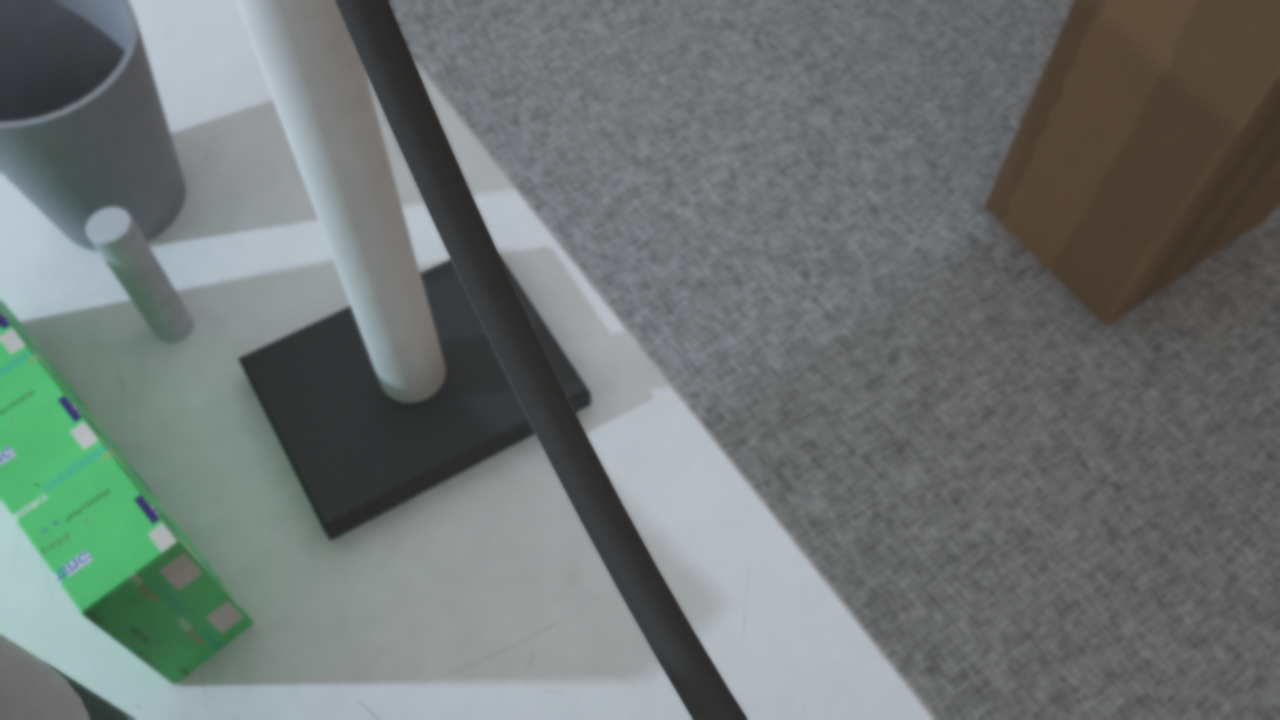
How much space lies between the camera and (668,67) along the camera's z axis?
1.645 m

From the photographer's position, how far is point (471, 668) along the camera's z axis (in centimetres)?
46.5

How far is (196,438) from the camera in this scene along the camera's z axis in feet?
1.683

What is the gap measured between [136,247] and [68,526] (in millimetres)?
131

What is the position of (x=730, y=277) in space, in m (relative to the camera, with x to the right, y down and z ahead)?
(0.113, -0.103, 1.473)

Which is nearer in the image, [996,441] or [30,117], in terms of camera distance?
[30,117]

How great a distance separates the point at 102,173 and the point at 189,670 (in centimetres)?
21.3

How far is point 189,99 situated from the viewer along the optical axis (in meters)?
0.607

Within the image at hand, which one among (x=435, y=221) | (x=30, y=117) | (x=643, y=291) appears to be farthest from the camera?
(x=643, y=291)

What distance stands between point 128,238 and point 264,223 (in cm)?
10.2

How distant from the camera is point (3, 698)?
0.253 m

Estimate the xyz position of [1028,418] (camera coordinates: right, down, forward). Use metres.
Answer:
(0.454, 0.068, 1.381)

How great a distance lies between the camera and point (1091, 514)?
4.339ft

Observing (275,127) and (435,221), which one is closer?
(435,221)

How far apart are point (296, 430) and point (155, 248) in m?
0.134

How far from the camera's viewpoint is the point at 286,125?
1.172ft

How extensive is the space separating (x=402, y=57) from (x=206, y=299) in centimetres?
34.1

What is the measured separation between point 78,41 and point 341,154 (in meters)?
0.248

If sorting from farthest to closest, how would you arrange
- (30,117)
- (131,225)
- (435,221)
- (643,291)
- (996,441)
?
(643,291)
(996,441)
(30,117)
(131,225)
(435,221)

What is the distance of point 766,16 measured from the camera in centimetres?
169.5

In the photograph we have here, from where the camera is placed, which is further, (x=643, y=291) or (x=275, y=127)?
(x=643, y=291)

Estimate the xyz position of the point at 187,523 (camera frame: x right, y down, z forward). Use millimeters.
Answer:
(-189, 68, 494)

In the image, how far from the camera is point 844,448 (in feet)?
4.459
